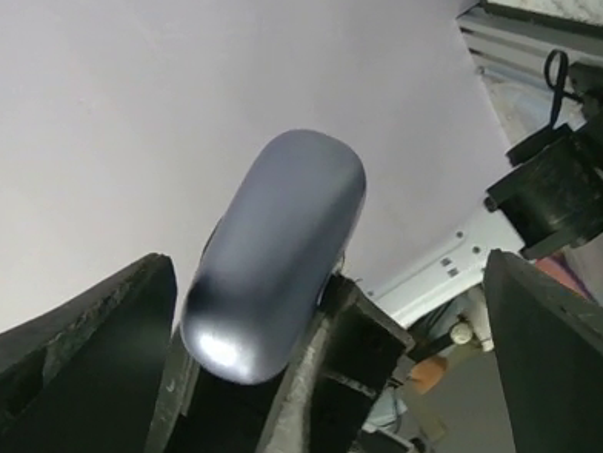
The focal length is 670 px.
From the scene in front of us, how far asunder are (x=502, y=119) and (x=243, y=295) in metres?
0.75

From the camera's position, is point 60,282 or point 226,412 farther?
point 60,282

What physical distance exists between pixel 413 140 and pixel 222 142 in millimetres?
238

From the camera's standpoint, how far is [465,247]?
1.743ft

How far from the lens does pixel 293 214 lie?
147 mm

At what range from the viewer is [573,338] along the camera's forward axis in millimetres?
95

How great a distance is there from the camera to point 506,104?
77.8 cm

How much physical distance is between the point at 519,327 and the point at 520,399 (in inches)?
0.52

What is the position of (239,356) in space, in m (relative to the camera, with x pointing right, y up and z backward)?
(-0.013, -0.028, -0.147)

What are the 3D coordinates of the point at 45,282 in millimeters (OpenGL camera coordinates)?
(-286, -62, -765)

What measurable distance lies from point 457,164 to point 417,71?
141 mm

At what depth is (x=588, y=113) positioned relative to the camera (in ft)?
1.92

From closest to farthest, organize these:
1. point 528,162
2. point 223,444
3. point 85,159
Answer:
point 223,444 → point 528,162 → point 85,159

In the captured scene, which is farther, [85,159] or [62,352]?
[85,159]

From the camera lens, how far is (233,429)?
0.24 meters

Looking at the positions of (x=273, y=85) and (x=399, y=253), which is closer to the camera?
(x=273, y=85)

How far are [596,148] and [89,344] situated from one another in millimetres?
479

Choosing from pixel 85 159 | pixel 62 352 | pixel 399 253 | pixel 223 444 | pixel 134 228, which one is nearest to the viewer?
pixel 62 352

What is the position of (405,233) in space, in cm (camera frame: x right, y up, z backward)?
(13.7, -0.8, -87.4)

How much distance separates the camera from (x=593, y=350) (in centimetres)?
8.8

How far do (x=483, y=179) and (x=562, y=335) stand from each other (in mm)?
805

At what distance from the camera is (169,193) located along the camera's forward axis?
30.00 inches

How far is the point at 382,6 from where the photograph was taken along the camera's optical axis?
2.426ft
